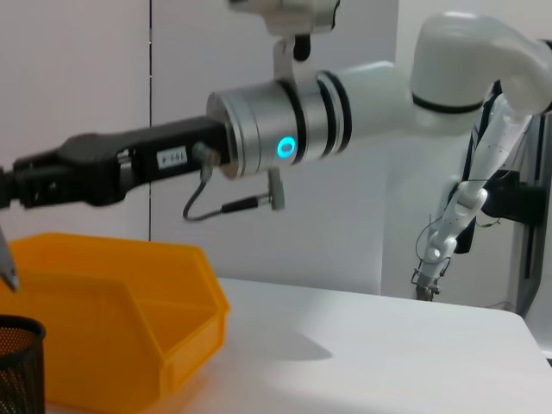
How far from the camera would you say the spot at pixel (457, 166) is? 246.5 cm
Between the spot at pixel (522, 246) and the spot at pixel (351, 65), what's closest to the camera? the spot at pixel (351, 65)
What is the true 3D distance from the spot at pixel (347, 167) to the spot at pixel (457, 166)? 180.4 cm
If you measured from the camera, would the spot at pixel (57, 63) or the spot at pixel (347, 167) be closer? the spot at pixel (57, 63)
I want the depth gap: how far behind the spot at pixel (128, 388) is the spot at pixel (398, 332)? 23.1 cm
